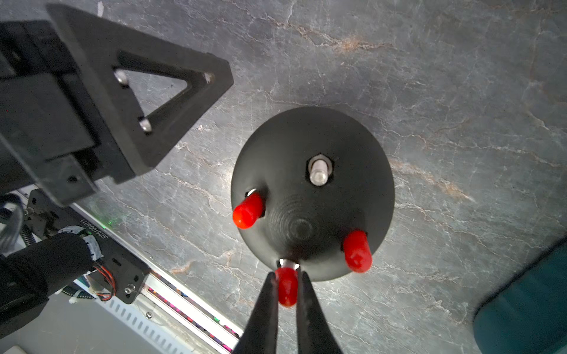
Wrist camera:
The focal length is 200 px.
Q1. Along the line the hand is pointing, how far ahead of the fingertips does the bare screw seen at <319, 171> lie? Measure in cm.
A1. 2.2 centimetres

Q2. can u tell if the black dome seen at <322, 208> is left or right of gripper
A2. right

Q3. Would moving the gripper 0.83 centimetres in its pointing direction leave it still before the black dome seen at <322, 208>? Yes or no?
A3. yes

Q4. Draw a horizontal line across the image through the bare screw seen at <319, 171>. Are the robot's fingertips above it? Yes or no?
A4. no

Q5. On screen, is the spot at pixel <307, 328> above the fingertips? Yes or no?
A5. no

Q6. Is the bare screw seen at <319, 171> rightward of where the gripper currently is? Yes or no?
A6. yes

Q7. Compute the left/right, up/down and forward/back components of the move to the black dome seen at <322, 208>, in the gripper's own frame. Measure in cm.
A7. 1.8 centimetres to the right / 2.8 centimetres up / 2.0 centimetres forward

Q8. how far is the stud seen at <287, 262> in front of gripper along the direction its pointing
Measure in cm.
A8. 1.0 centimetres

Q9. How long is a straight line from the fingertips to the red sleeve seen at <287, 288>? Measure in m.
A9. 0.007 metres

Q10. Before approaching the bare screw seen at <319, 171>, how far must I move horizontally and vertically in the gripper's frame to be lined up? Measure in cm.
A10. 1.5 centimetres to the right / 4.6 centimetres up

